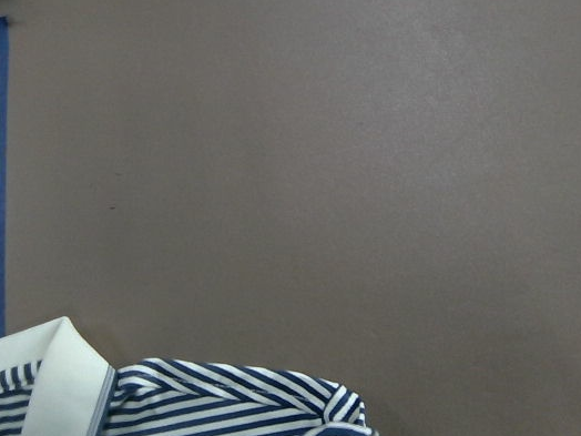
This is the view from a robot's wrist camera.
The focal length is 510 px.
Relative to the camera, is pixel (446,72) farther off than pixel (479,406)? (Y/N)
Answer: Y
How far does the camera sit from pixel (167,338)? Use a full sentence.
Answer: Seen from the camera, pixel (167,338) lies at a depth of 10.7 inches.
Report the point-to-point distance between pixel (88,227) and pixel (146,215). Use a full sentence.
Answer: The distance from pixel (88,227) to pixel (146,215) is 1.5 inches.
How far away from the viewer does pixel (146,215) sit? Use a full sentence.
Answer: The z-distance from the camera to pixel (146,215) is 11.7 inches.
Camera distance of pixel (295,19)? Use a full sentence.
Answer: The camera sees pixel (295,19) at a depth of 12.4 inches.
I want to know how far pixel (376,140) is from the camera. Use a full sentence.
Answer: In this image, the depth of pixel (376,140) is roughly 11.2 inches.
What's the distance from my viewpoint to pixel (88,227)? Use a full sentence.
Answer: Pixel (88,227) is at a depth of 11.9 inches.
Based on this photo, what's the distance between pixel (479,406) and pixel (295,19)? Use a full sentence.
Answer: From pixel (479,406) to pixel (295,19) it is 9.4 inches.
